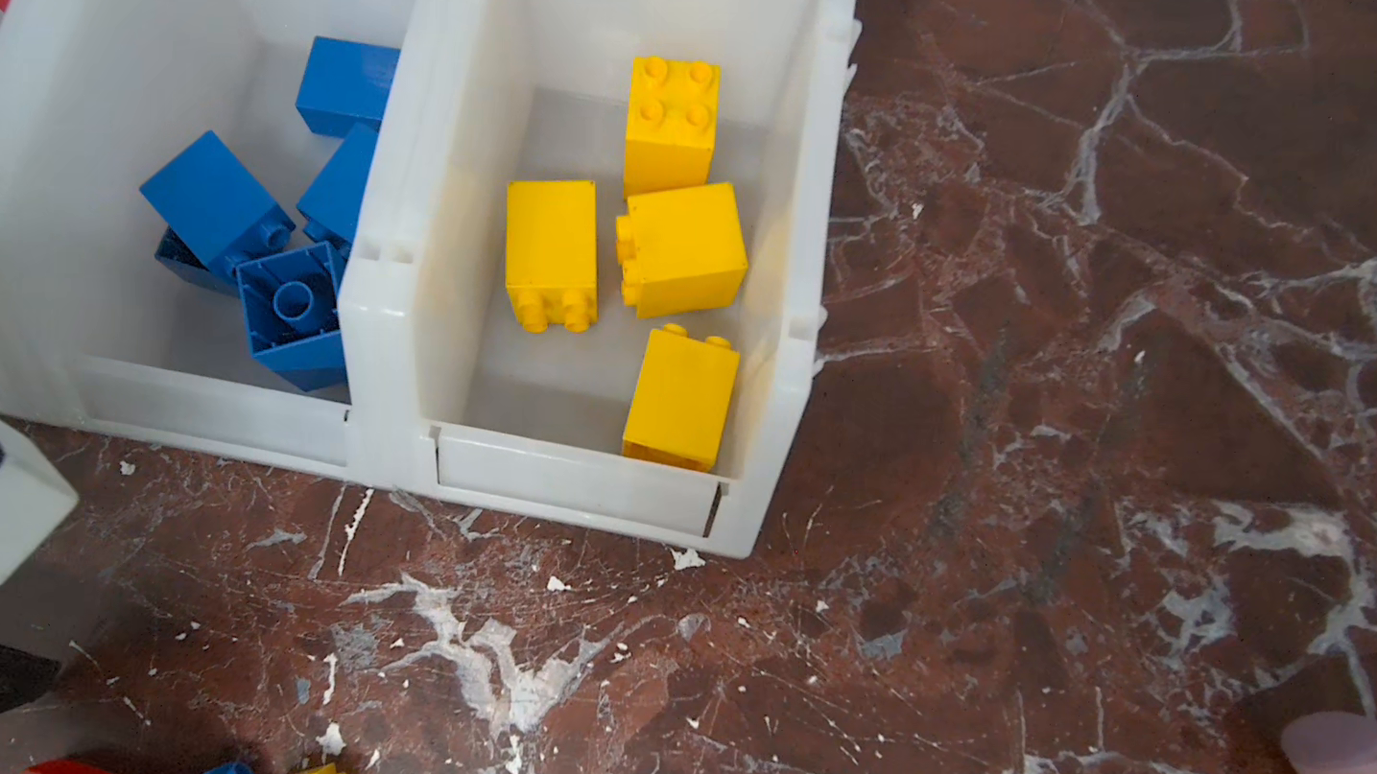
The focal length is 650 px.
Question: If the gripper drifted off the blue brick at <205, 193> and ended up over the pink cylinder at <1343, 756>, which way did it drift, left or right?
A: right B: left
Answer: A: right

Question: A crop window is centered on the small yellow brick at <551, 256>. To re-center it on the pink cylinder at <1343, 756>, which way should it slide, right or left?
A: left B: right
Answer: B: right

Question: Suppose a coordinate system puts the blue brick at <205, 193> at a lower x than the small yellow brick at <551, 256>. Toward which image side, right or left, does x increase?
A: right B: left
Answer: A: right

